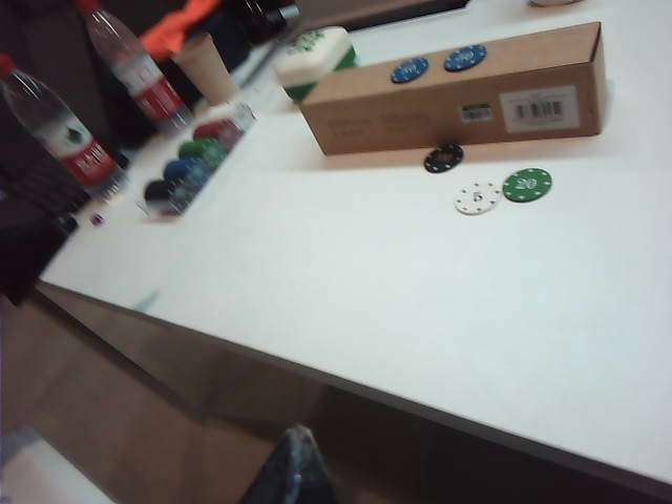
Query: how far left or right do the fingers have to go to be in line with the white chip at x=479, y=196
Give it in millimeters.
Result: 120 mm right
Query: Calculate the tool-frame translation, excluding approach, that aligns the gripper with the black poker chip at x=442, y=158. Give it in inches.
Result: 3.9 in right, then 3.4 in down
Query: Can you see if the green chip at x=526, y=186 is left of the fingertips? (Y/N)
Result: N
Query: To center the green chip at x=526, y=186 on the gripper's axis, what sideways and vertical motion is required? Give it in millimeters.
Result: 154 mm right, then 79 mm down
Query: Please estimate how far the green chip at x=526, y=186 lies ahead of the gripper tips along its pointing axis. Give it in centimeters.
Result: 30.4 cm
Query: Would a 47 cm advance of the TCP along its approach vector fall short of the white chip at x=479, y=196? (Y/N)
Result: N
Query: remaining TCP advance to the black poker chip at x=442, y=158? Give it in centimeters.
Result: 38.5 cm
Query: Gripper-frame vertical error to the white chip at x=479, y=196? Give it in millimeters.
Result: 93 mm down
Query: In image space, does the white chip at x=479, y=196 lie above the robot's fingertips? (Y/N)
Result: Y
